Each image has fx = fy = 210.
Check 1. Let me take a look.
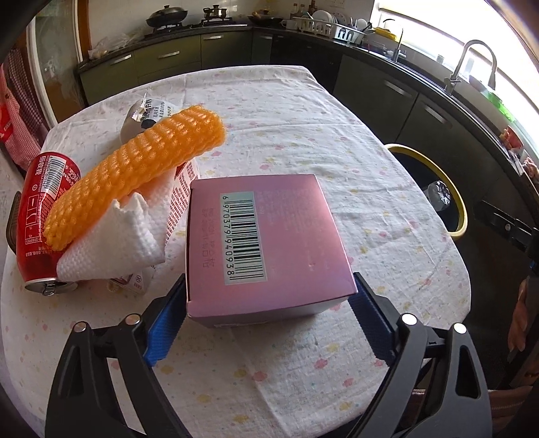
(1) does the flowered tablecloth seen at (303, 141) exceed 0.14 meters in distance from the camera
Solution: yes
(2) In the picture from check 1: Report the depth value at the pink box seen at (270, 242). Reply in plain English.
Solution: 0.095 meters.
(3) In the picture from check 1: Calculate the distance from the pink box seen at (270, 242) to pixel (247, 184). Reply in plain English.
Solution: Looks like 0.037 meters.
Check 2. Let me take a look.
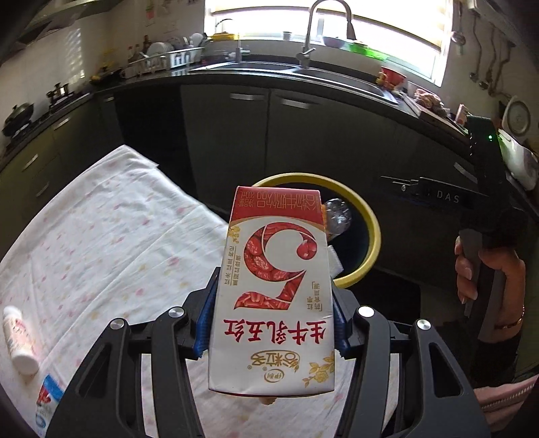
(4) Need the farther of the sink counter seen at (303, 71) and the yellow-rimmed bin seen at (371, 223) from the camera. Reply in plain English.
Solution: Probably the sink counter.
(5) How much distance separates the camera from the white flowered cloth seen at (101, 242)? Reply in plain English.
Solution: Roughly 0.202 meters from the viewpoint.
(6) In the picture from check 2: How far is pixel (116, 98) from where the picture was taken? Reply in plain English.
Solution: About 0.790 meters.
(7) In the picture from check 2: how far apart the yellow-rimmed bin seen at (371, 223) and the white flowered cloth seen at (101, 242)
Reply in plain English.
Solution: approx 0.401 meters
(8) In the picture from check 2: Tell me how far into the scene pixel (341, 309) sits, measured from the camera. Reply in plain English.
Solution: The camera is 0.081 meters from pixel (341, 309).
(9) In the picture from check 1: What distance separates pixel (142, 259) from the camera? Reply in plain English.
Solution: The camera is 0.089 meters from pixel (142, 259).
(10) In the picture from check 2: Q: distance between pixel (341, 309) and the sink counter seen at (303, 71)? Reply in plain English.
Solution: That's roughly 0.977 meters.
